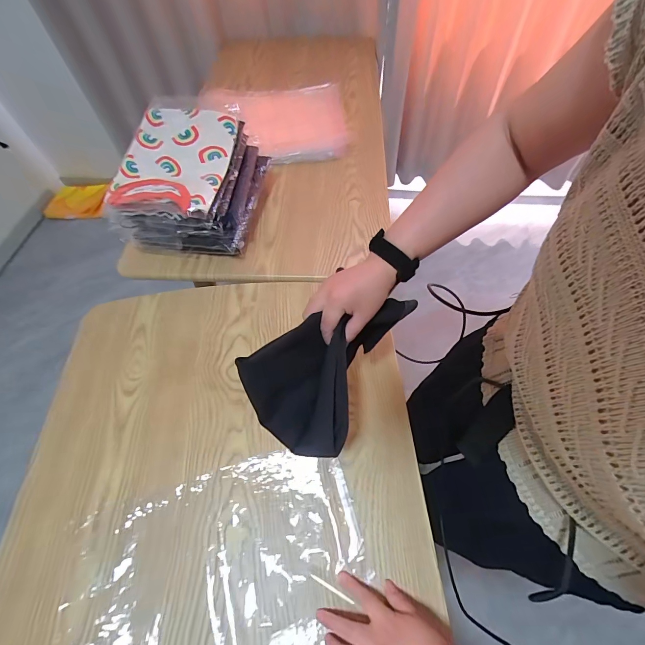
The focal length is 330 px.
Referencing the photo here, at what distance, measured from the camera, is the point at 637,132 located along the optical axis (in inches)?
7.36

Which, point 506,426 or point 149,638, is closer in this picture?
point 506,426

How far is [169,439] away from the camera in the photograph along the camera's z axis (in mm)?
518

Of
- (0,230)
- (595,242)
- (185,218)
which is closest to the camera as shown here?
(595,242)

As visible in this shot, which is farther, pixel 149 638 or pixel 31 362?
pixel 31 362

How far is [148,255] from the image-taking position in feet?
2.30

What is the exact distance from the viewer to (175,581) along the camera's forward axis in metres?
0.43

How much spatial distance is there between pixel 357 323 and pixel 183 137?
0.53m

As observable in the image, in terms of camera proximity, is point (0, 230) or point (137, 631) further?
point (0, 230)

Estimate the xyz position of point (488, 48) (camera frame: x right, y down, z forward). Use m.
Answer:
(0.668, -1.098, 1.317)

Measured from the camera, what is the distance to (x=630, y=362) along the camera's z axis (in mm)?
175

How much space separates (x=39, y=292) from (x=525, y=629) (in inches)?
88.36

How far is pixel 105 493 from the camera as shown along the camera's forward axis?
47.6 cm

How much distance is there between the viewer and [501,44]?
1.33 meters

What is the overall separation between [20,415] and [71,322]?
1.509ft

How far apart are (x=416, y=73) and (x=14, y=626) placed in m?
1.90

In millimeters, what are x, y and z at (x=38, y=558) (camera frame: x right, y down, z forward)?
(-378, 313, 436)

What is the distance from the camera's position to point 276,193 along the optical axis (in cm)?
79.2

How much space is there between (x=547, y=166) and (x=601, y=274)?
21.7 centimetres

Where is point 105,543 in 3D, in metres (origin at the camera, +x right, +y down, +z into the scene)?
(-0.295, 0.300, 0.446)

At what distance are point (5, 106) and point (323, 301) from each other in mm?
2049

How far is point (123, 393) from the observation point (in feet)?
1.84

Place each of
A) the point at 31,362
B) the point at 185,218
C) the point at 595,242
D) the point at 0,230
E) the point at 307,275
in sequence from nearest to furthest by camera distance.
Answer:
1. the point at 595,242
2. the point at 185,218
3. the point at 307,275
4. the point at 31,362
5. the point at 0,230
